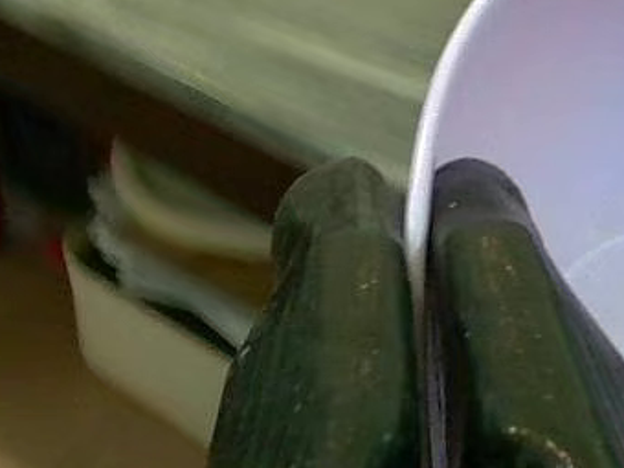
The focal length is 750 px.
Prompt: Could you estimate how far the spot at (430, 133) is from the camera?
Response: 90 mm

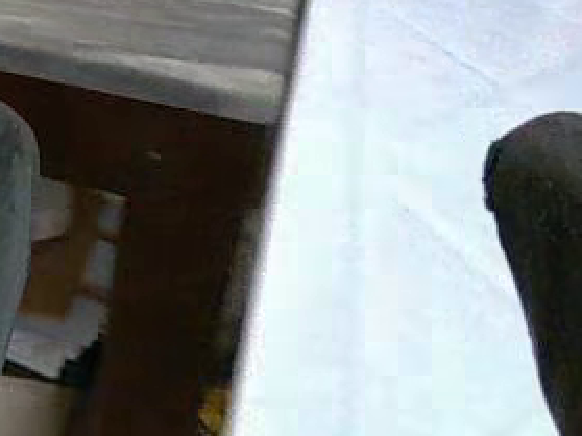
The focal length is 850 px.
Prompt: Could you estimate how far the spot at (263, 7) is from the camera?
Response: 408 mm

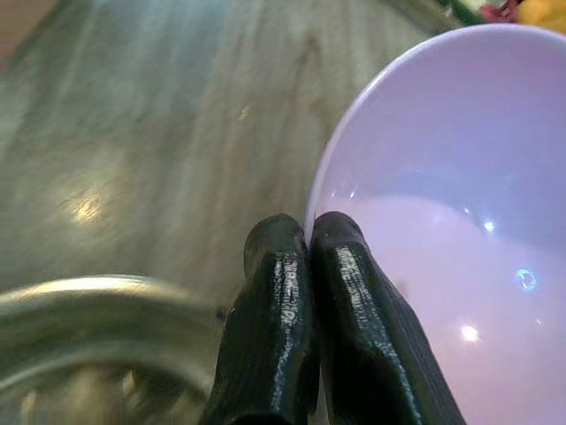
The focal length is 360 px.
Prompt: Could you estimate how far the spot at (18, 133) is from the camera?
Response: 127 mm

